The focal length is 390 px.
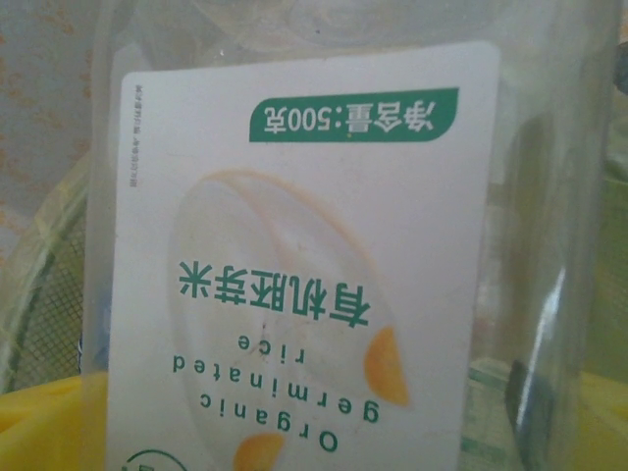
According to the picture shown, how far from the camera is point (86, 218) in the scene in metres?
0.19

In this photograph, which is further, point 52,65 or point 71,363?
point 52,65

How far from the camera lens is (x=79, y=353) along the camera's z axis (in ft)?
0.62

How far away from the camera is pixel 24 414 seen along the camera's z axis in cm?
7.1

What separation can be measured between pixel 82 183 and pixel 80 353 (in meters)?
0.08

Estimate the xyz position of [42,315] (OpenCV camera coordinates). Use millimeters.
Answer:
(-123, 36, 176)

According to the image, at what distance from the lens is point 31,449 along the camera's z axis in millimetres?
68

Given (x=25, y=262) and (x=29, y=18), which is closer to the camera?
(x=25, y=262)

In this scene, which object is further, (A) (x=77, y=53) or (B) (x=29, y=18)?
(A) (x=77, y=53)

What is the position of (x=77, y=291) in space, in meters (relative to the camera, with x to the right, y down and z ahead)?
(-0.116, 0.028, 0.192)

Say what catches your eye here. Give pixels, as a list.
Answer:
- large clear white-labelled bottle (305, 255)

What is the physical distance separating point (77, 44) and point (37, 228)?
6.79 inches

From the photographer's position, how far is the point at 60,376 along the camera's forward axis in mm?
177

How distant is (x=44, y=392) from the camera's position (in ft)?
0.26

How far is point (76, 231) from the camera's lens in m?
0.19

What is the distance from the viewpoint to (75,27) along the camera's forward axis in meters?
0.27

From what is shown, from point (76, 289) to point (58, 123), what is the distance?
210mm

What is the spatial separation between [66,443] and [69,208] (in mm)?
138
